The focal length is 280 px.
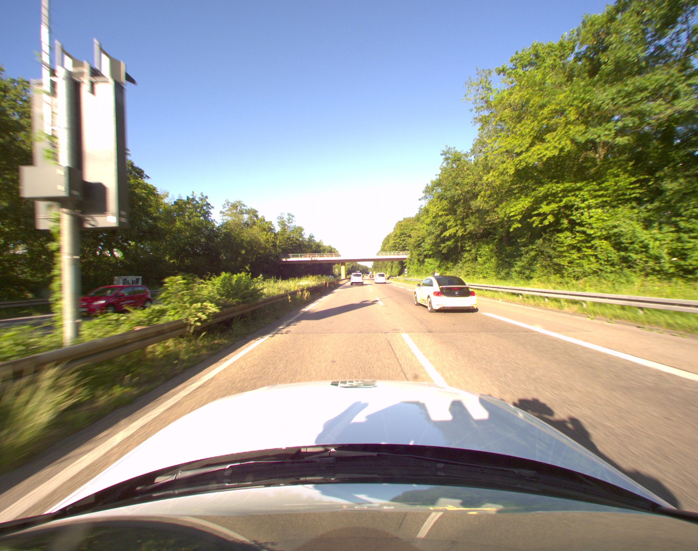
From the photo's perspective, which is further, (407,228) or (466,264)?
(407,228)

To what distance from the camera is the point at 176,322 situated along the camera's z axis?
5140mm

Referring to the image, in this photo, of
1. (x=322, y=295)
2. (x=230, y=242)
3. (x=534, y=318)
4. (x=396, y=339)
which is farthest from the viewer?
(x=230, y=242)

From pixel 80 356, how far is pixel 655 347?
9.67 meters

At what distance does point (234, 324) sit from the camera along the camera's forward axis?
7.35m

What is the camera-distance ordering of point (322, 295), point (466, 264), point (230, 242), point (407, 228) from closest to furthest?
point (322, 295)
point (466, 264)
point (230, 242)
point (407, 228)

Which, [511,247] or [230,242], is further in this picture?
[230,242]

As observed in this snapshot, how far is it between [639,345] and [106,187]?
34.0ft

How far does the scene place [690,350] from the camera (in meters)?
5.32

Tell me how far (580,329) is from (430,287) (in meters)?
4.93

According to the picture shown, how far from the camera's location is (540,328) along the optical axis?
7662mm

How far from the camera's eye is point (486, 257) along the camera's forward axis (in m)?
25.6

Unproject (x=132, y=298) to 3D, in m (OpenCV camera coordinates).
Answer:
(-11.53, 1.22, 14.94)

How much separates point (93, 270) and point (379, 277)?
112ft

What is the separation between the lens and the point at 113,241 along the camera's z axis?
66.7 ft

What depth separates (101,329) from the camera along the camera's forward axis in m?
4.38

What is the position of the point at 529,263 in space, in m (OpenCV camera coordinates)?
(12.05, -0.80, 18.68)

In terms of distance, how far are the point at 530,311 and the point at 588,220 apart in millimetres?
6435

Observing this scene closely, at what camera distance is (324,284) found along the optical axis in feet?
79.1

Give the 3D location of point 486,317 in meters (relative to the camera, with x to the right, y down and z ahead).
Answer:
(4.71, 1.43, 9.57)

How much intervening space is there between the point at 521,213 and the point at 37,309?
92.7 feet

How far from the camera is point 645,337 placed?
6383 millimetres

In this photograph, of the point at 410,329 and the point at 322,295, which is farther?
the point at 322,295
